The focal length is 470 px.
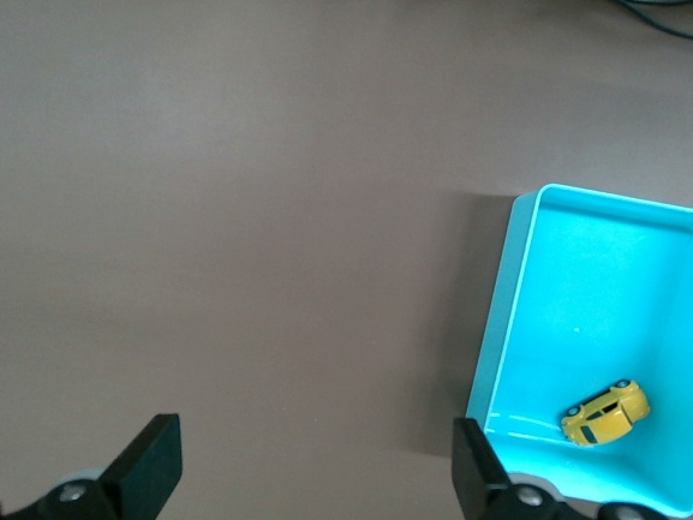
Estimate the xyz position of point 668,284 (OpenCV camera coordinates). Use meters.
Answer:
(0.395, 0.029, 0.561)

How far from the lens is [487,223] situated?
0.560 metres

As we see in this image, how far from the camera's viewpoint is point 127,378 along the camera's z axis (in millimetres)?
595

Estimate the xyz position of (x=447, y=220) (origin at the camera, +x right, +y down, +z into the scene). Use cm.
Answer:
(12.2, -4.8, 56.1)

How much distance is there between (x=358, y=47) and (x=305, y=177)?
0.163m

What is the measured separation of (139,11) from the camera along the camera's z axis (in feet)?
1.787

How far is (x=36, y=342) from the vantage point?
1.947 ft

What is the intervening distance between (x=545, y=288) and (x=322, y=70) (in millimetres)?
377

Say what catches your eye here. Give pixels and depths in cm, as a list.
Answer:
- bin (505, 317): 48.5 cm

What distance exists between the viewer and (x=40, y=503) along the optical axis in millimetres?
104

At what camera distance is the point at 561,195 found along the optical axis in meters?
0.493

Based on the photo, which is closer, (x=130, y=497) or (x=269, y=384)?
(x=130, y=497)

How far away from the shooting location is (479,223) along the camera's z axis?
56.0 cm

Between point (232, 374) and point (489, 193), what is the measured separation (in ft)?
1.277

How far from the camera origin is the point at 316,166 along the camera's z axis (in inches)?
21.99

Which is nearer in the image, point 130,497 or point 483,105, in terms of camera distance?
point 130,497

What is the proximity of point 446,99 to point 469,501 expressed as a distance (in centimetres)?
49.9

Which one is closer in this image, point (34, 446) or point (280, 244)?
point (280, 244)
